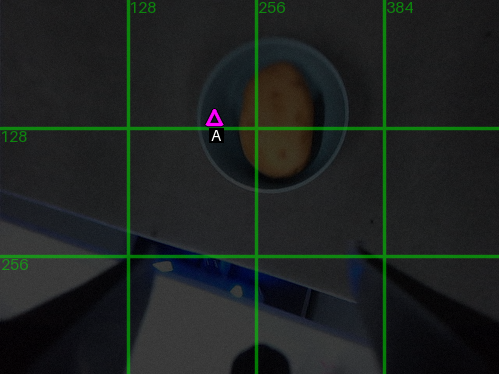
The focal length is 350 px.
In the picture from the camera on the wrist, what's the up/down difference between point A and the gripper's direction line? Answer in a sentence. To bring the jaws onto point A vertically in the wrist view, the gripper should travel 2 cm up.
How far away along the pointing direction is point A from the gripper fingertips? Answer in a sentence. In the gripper's forward direction, the gap from the tips to point A measures 19 cm.
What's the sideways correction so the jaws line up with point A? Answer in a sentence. I need to move sideways to line up with point A, and the move is 3 cm left.
